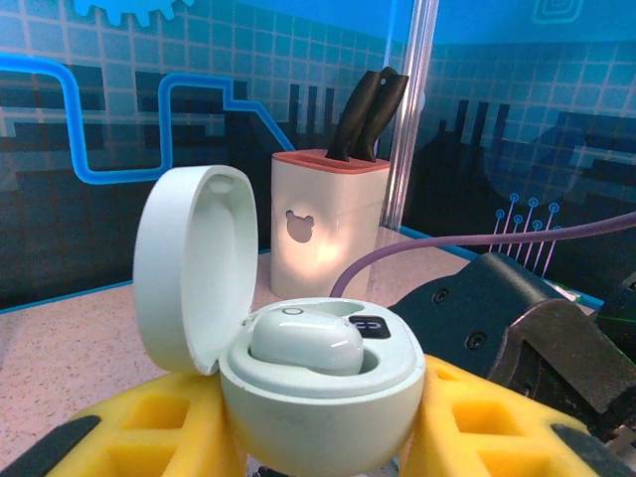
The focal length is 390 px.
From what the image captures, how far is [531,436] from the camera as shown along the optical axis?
0.057 metres

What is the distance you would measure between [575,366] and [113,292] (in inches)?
21.86

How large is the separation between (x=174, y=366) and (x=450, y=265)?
0.733 meters

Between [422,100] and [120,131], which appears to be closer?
[120,131]

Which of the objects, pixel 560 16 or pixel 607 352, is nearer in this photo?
pixel 607 352

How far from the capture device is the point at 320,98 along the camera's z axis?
735 mm

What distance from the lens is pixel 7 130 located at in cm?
44.7

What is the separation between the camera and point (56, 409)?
34.2cm

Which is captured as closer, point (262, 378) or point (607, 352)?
point (262, 378)

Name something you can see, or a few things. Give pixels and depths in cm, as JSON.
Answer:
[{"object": "open charging case", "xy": [327, 393], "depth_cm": 5.7}]

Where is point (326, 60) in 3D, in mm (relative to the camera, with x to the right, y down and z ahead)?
(16, -330, 714)

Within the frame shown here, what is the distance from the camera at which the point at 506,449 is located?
0.054 meters

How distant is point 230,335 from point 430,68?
2.914 feet

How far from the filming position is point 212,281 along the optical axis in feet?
0.280

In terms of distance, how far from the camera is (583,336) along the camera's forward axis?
0.108m

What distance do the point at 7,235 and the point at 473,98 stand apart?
0.815m

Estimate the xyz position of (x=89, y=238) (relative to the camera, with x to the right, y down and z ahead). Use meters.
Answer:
(-0.323, 0.002, 0.544)

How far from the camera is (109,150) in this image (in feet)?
1.724
